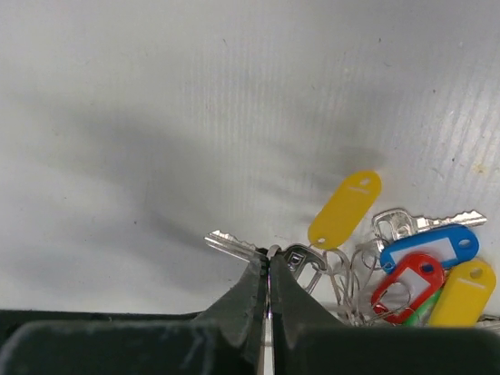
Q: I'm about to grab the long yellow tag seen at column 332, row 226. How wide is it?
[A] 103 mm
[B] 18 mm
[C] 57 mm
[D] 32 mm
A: [B]
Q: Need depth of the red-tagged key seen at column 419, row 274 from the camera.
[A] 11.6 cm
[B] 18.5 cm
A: [B]
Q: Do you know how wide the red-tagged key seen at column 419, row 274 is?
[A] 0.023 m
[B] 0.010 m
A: [A]
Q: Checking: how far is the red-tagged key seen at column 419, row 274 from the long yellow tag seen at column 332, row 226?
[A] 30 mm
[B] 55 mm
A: [B]
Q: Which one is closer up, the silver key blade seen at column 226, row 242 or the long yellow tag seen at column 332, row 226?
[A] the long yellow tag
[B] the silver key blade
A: [B]
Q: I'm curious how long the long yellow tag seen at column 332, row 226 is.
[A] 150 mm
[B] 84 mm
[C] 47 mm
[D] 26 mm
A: [C]
